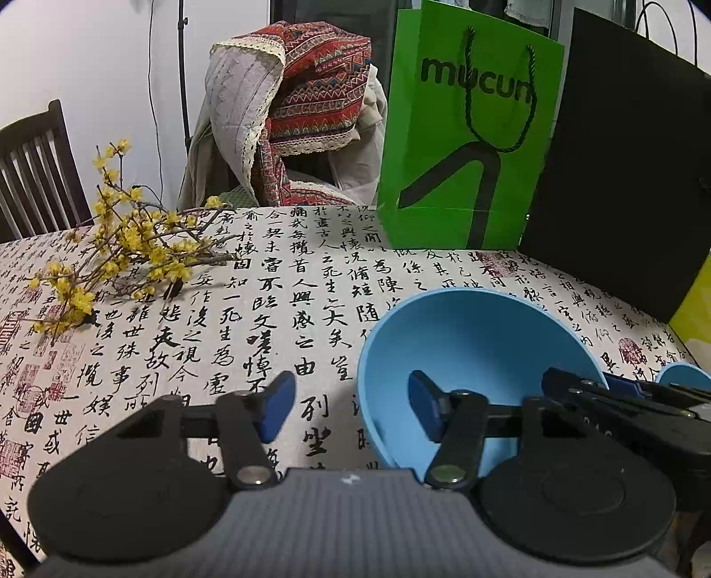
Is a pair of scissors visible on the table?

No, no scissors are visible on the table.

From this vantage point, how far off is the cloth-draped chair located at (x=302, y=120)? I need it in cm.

78.7cm

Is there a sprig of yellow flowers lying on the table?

Yes, there is.

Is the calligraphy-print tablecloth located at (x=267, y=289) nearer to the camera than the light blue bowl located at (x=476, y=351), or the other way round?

The light blue bowl

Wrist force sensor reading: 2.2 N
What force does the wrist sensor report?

2.2 N

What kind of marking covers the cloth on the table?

The cloth is covered with black calligraphy characters, along with some red seal-like marks.

